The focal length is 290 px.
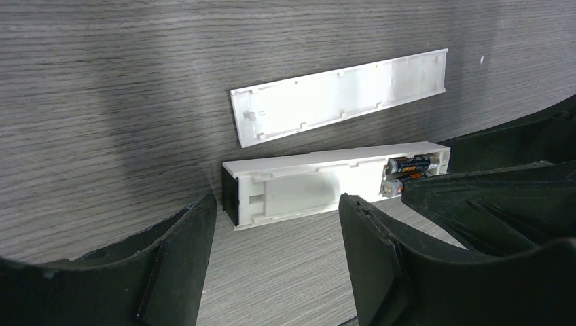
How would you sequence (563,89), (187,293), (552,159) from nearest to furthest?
(187,293) < (552,159) < (563,89)

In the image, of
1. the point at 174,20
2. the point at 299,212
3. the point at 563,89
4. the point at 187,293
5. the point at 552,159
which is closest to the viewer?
the point at 187,293

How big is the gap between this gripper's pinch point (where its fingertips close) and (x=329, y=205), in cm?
2.7

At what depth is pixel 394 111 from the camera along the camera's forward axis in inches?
7.57

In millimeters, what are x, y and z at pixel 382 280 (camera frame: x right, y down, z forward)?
(29, 36, 89)

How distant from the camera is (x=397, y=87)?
186 mm

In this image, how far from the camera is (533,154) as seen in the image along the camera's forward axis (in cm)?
17.5

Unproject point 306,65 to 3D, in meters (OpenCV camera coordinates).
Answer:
(0.010, -0.052, 0.154)

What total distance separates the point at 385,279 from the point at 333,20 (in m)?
0.13

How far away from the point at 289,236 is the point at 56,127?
0.13 m

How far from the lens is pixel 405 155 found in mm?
177

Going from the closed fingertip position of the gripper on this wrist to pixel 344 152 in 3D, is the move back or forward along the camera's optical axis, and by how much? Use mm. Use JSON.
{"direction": "forward", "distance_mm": 23}

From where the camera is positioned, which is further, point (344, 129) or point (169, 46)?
point (344, 129)

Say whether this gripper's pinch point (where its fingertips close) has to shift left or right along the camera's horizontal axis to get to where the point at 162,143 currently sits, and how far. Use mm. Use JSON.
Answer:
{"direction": "left", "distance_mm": 54}

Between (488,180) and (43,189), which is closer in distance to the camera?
(43,189)

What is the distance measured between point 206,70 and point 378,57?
102 millimetres

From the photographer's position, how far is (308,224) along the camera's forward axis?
0.615 feet

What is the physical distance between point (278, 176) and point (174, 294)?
0.07 meters

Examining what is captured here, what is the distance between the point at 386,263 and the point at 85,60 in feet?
0.43

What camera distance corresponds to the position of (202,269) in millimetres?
118

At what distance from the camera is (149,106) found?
12.7 centimetres

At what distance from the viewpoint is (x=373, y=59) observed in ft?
0.57

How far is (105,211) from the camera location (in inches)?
5.14

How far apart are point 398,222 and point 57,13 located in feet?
0.47

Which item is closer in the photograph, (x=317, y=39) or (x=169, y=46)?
(x=169, y=46)

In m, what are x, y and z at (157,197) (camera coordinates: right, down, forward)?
(-0.062, 0.016, 0.140)

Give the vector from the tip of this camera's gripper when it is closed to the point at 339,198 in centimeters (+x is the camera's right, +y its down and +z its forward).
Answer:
(3.1, 0.0, 0.6)
